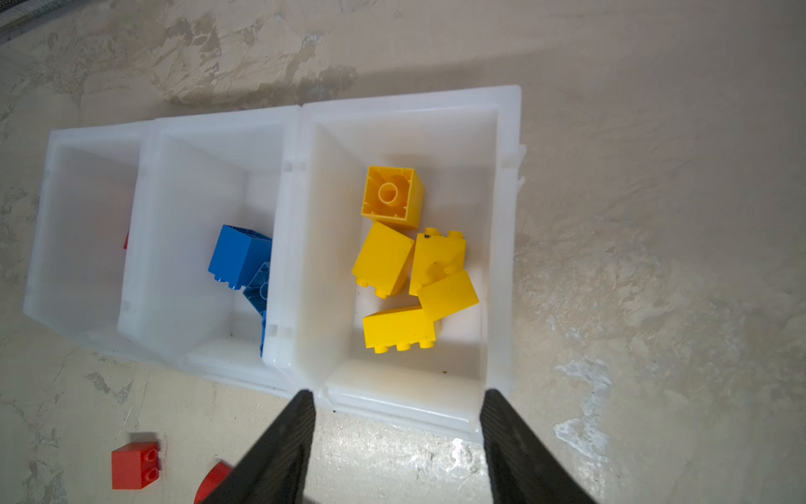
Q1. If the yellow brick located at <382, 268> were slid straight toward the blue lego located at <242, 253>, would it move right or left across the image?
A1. left

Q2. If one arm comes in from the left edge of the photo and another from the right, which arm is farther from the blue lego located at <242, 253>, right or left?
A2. right

